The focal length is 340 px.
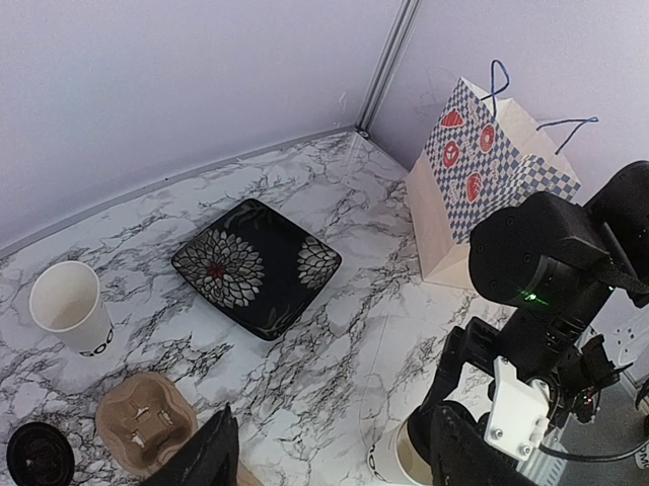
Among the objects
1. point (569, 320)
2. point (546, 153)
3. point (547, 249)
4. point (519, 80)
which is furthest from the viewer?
point (519, 80)

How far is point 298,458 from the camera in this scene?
1.157 ft

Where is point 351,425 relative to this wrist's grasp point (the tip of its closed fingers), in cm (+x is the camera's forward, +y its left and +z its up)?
(30.1, -2.5, -16.9)

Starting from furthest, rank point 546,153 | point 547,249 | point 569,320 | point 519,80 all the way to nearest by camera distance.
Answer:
1. point 519,80
2. point 546,153
3. point 569,320
4. point 547,249

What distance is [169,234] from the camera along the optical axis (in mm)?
501

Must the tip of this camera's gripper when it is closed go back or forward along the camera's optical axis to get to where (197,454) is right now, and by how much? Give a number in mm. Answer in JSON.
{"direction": "back", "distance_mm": 26}

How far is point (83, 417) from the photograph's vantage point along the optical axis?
0.301 meters

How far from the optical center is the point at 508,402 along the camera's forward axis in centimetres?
19.1

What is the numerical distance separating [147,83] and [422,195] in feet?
1.757

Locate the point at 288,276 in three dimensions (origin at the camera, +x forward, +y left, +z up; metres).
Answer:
(0.503, 0.063, -0.040)

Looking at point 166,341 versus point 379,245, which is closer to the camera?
point 166,341

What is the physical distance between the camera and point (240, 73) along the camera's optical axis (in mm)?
540

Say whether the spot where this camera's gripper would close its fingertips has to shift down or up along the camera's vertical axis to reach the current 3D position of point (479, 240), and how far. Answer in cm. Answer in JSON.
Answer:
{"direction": "up", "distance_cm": 5.9}

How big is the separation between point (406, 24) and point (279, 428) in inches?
33.32

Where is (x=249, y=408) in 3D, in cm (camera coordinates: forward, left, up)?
(37.7, 9.8, -19.2)

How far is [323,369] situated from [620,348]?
0.477 m

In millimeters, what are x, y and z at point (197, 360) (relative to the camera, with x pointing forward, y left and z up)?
(395, 168, -140)

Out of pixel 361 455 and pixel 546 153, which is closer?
pixel 361 455

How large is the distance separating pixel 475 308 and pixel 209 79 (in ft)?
2.011

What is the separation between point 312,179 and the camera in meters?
0.674

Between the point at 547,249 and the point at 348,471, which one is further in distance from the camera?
the point at 348,471

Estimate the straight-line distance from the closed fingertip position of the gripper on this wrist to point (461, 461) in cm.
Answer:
4.0

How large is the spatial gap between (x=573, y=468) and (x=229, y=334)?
61.4cm

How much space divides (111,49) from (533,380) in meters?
0.606

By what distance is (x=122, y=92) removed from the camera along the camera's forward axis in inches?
16.15

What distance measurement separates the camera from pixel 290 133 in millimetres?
755

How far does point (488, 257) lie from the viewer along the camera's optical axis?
19.1cm
